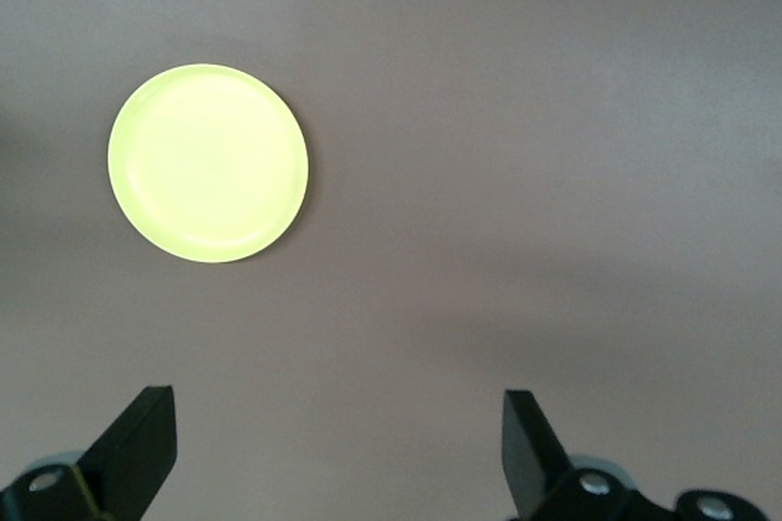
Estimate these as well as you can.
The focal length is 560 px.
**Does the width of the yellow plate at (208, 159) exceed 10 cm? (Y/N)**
Y

